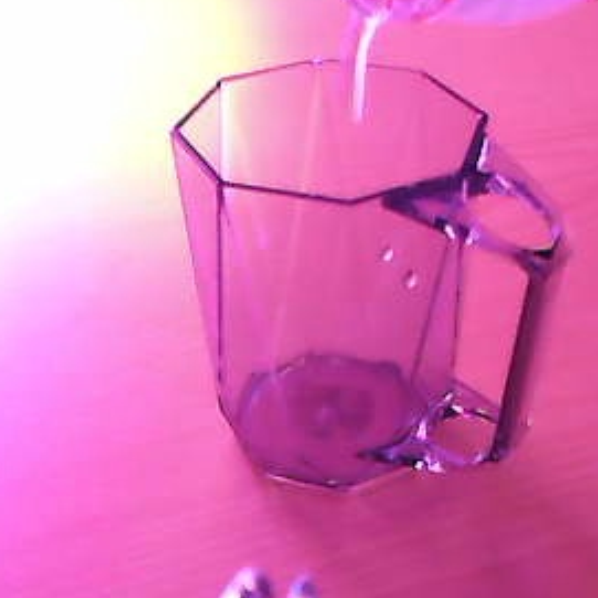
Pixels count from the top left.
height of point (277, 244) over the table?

3.4 in.

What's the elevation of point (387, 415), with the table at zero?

1.1 in.

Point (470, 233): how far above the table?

3.6 in.

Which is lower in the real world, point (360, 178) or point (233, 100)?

Point (360, 178).

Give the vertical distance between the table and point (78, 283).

0.0 in.

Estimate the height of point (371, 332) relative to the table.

2.4 in.

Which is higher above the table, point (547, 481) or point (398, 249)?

Point (398, 249).

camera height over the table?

8.7 in.

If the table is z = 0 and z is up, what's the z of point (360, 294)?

2.9 in.

